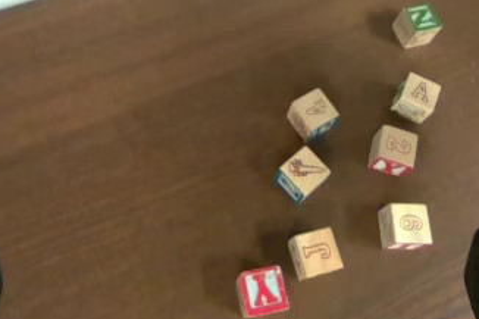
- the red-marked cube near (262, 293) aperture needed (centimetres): 3.3
